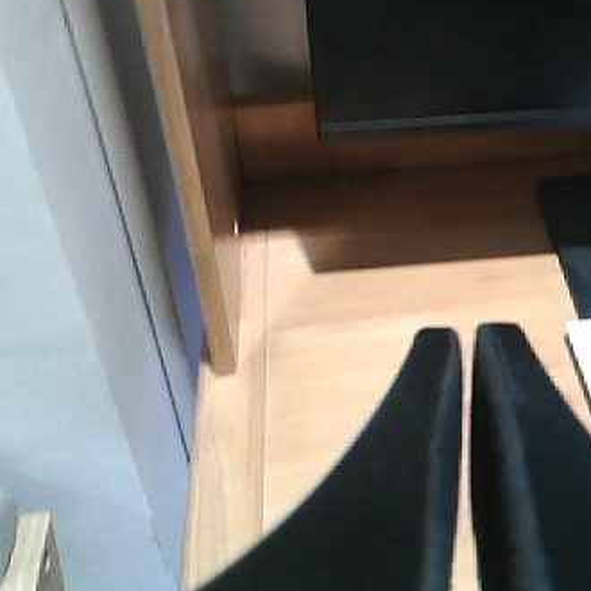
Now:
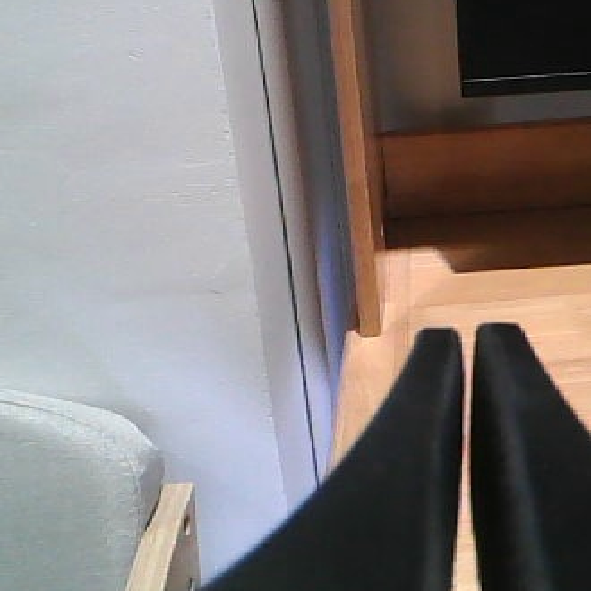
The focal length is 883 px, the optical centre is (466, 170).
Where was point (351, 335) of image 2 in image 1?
[205, 372]
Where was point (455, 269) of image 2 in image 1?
[315, 268]
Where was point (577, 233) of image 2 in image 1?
[441, 213]
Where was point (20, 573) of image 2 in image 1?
out of view
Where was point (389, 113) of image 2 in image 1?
[241, 72]
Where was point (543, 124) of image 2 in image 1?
hidden
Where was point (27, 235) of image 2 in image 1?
out of view
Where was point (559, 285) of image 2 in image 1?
[420, 296]
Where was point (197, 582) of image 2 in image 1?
out of view
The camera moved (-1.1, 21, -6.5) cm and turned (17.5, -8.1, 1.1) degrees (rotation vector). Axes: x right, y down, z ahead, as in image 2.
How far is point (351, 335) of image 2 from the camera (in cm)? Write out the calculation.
In image 1: (205, 372)
Lens distortion: small
Without the rotation = (205, 372) rotated by (-17.5, 8.1, -1.1) degrees = (320, 680)
Parallax in y = 680 - 335 = 345 px
Pixels from centre = 680 - 170 = 510 px
Depth = (focal length * move down - pixels from centre * move ahead) / parallax = (883 * 21 - 510 * (-6.5)) / 345 = (18543 - (-3315)) / 345 = 21858 / 345 = 63.4 cm
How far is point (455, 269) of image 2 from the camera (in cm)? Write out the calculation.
In image 1: (315, 268)
Lens distortion: small
Without the rotation = (315, 268) rotated by (-17.5, 8.1, -1.1) degrees = (440, 559)
Parallax in y = 559 - 269 = 290 px
Pixels from centre = 559 - 170 = 389 px
Depth = (focal length * move down - pixels from centre * move ahead) / parallax = (883 * 21 - 389 * (-6.5)) / 290 = (18543 - (-2528.5)) / 290 = 21071.5 / 290 = 72.7 cm
